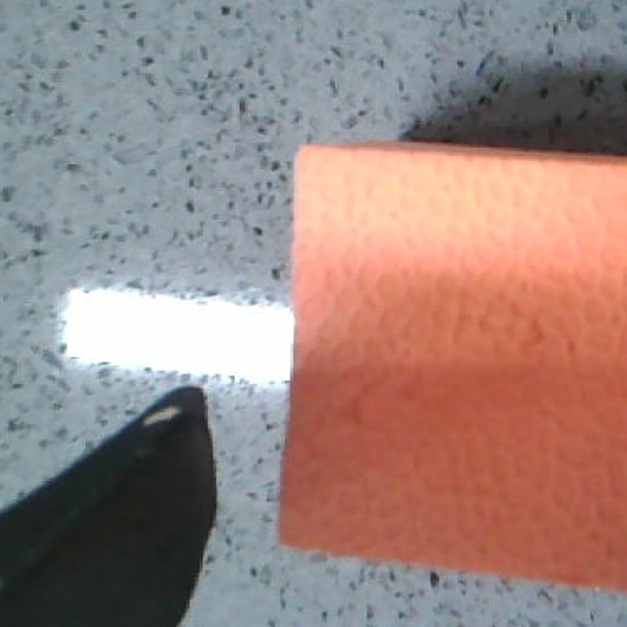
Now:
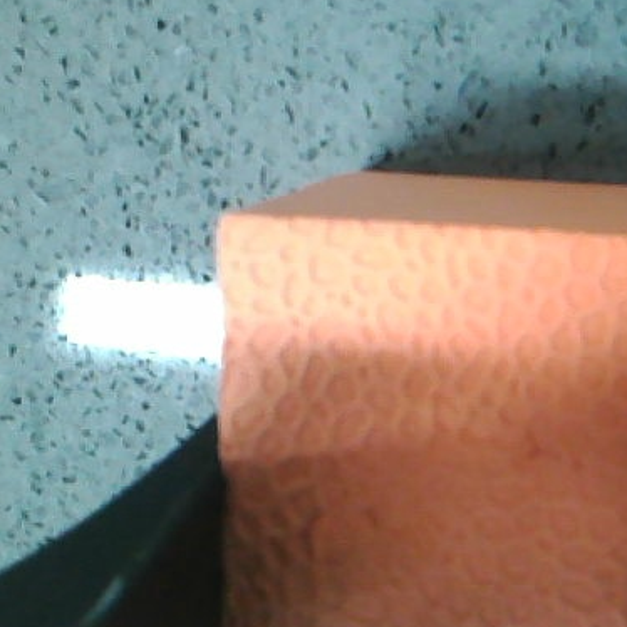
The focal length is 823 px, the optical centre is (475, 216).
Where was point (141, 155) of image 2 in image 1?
[205, 122]
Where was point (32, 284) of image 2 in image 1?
[105, 236]
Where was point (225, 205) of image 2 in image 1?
[276, 166]
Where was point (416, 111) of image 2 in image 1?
[442, 85]
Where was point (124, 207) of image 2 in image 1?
[189, 168]
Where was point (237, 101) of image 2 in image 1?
[288, 76]
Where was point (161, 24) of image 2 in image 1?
[226, 10]
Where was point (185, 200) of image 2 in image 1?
[241, 162]
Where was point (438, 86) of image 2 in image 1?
[461, 64]
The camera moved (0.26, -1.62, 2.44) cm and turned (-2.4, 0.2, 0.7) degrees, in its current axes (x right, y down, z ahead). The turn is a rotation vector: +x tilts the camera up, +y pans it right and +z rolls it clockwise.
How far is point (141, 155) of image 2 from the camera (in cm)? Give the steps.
In image 1: (205, 122)
Lens distortion: small
With the camera's turn undone = (205, 122) rotated by (2.4, -0.2, -0.7) degrees = (199, 90)
Shift in y = 90 − 155 = -65 px
Pixels from centre = 90 − 216 = -126 px
Depth = (focal length × move down − pixels from centre × move ahead) / shift = (823 × (-1.62) − (-126) × 2.44) / (-65) = (-1333.26 − (-307.44)) / (-65) = -1025.82 / (-65) = 15.8 cm
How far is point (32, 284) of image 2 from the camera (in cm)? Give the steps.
In image 1: (105, 236)
Lens distortion: small
With the camera's turn undone = (105, 236) rotated by (2.4, -0.2, -0.7) degrees = (102, 206)
Shift in y = 206 − 284 = -78 px
Pixels from centre = 206 − 216 = -10 px
Depth = (focal length × move down − pixels from centre × move ahead) / shift = (823 × (-1.62) − (-10) × 2.44) / (-78) = (-1333.26 − (-24.4)) / (-78) = -1308.86 / (-78) = 16.8 cm
